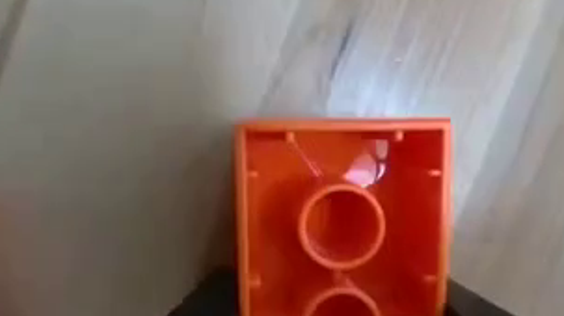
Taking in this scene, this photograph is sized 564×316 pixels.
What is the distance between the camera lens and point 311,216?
3.67 inches

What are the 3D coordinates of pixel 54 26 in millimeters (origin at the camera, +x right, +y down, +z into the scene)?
(-39, -22, 105)

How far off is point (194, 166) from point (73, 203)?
2.2cm

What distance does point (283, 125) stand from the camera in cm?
9.0

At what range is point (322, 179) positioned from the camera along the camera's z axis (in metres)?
0.09

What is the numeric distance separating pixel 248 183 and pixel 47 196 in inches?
1.54

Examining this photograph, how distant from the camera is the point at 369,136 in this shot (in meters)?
0.09

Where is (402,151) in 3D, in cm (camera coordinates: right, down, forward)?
(1.8, -0.1, 9.3)

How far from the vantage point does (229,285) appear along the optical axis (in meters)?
0.10

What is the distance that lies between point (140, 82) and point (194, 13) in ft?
0.05

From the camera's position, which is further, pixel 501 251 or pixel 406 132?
pixel 501 251

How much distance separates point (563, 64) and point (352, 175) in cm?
5.3

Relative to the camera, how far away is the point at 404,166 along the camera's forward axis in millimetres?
93

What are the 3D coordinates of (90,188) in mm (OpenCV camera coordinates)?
(-34, 6, 107)

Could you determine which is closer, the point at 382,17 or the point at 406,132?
the point at 406,132

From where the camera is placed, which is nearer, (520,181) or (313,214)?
(313,214)

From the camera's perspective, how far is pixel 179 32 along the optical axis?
108 millimetres

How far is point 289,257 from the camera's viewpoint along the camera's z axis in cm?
9.3

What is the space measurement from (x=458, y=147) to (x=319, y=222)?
0.04 m

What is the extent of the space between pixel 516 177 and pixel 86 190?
3.17 inches

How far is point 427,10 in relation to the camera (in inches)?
4.45
